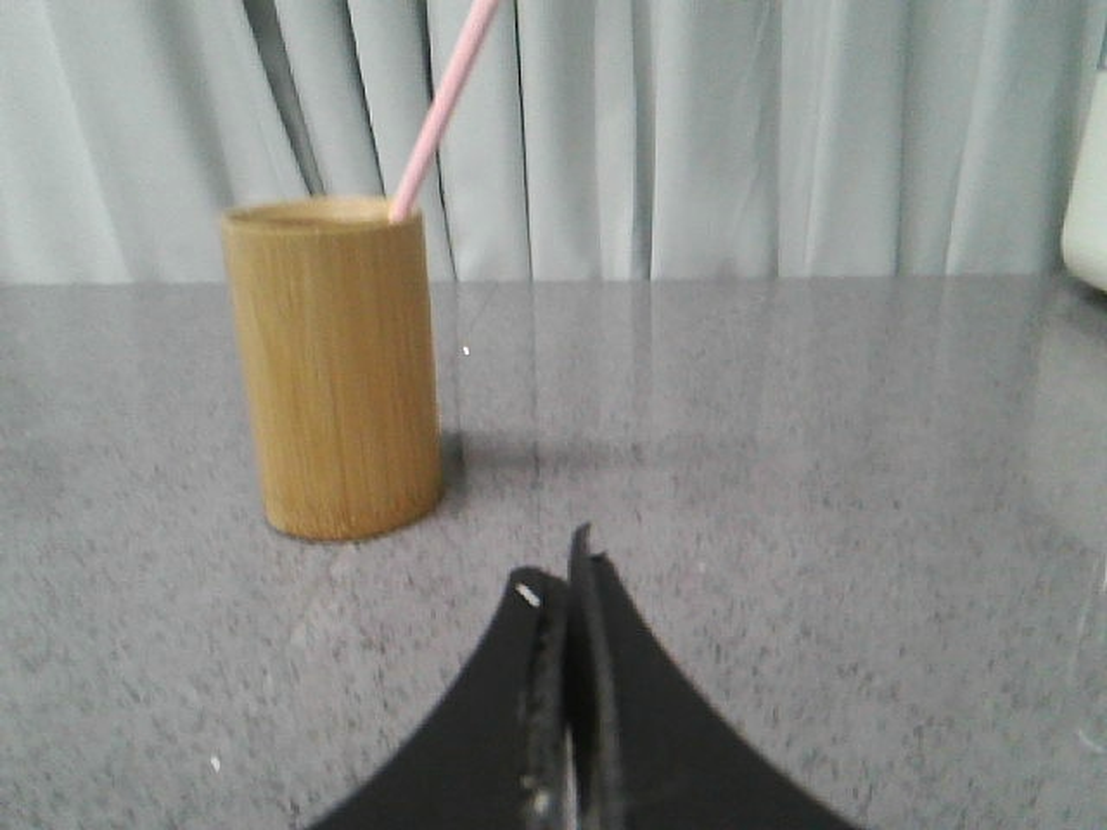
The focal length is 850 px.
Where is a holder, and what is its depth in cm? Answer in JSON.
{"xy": [334, 369], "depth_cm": 33.3}
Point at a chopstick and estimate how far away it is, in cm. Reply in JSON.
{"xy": [440, 104], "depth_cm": 32.2}
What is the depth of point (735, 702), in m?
0.263
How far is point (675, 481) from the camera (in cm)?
40.1
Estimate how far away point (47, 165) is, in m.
0.772
